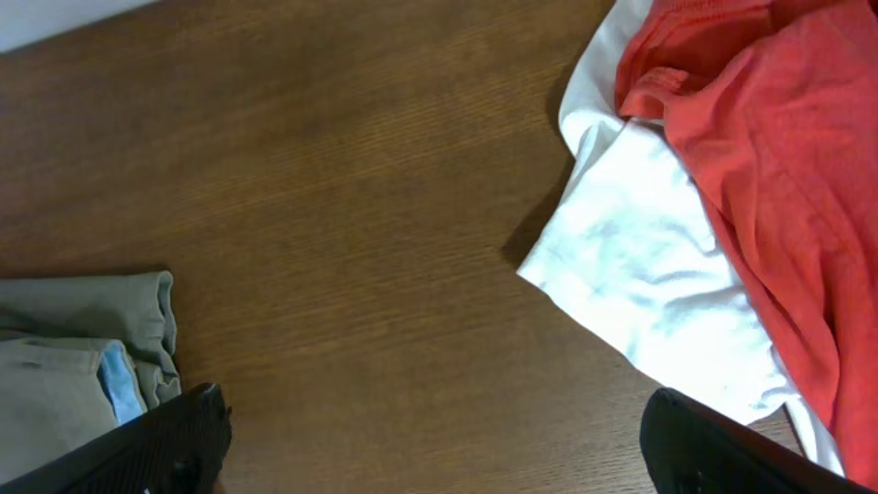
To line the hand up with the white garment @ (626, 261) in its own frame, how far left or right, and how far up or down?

10.0 cm right and 3.4 cm down

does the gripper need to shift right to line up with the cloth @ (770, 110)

Yes

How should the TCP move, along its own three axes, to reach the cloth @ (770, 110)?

15.7 cm right, 4.3 cm up and 14.5 cm forward

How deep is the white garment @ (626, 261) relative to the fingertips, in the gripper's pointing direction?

Roughly 13.9 cm

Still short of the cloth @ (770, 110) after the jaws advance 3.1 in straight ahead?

Yes

